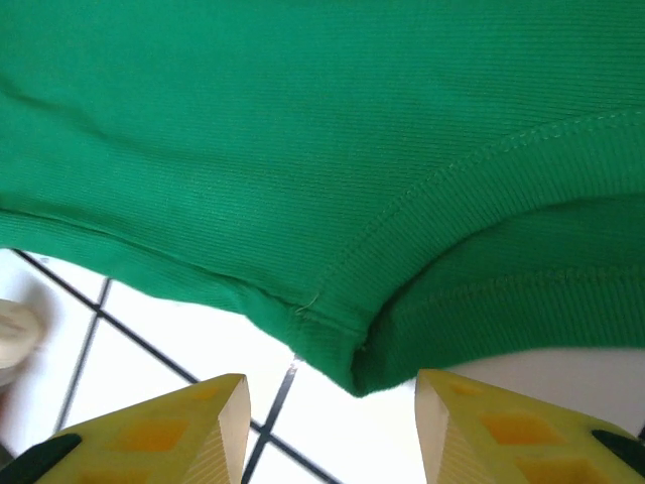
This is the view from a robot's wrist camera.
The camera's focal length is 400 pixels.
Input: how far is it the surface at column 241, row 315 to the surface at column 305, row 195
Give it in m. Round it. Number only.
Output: 0.05
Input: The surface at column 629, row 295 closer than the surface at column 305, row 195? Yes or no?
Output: yes
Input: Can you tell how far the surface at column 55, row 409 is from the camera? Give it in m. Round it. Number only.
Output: 0.20
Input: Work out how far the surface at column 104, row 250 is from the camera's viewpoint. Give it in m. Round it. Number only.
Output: 0.18
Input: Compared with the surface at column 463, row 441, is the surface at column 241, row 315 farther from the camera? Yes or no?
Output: yes
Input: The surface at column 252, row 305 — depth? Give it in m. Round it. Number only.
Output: 0.15
